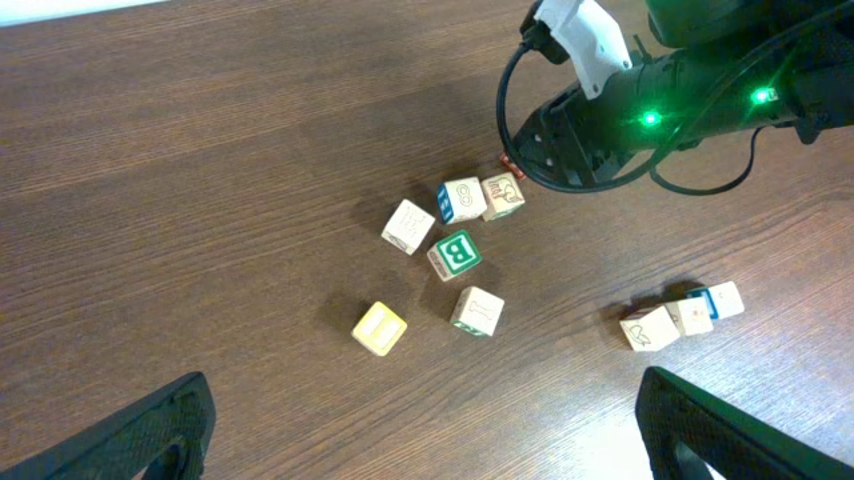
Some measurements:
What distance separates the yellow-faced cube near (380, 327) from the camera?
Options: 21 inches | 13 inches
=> 13 inches
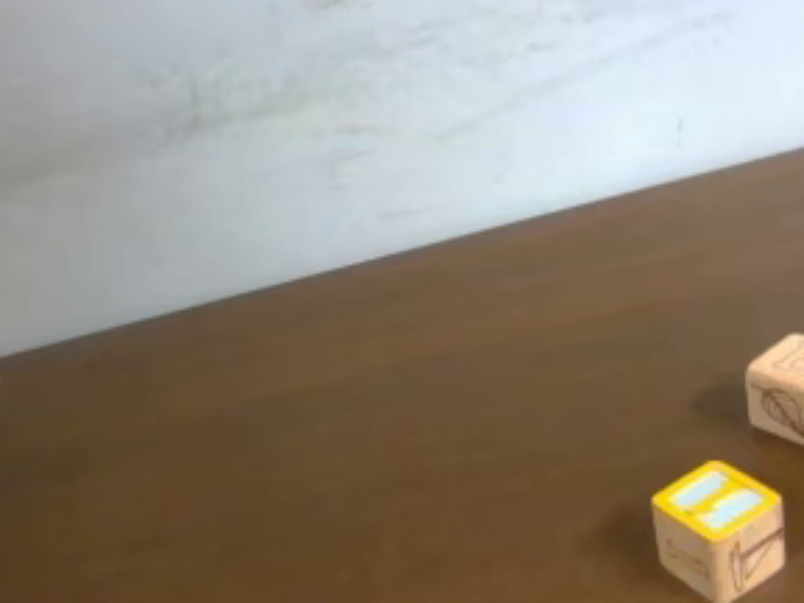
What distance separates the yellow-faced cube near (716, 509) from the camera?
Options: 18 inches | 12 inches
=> 12 inches
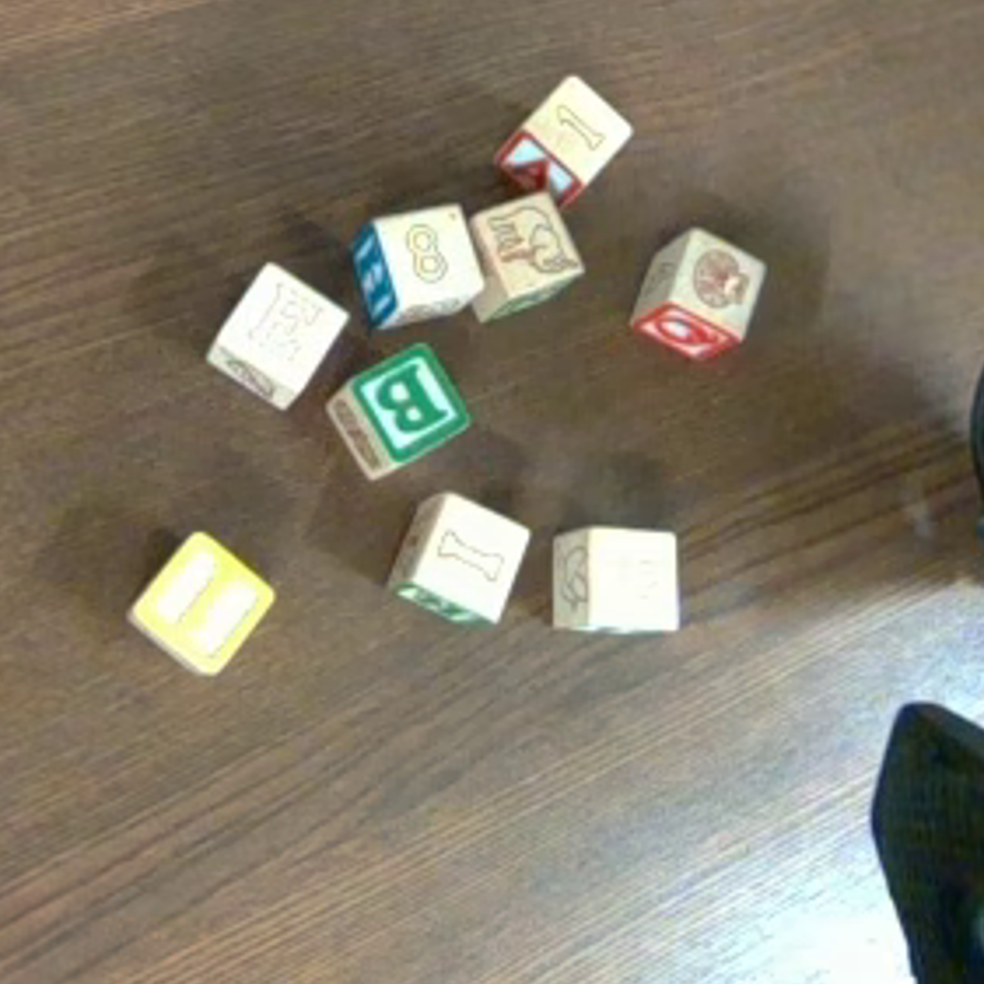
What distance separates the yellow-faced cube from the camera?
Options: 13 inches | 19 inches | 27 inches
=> 13 inches
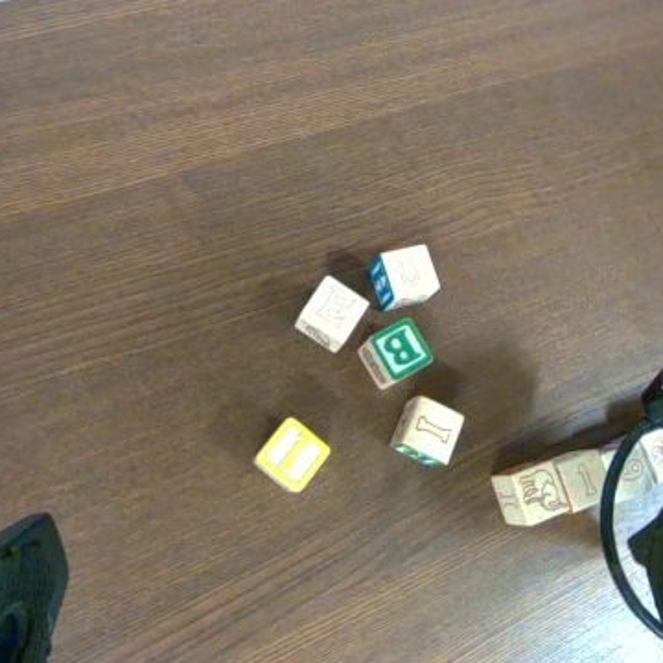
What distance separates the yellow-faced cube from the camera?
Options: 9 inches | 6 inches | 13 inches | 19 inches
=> 13 inches
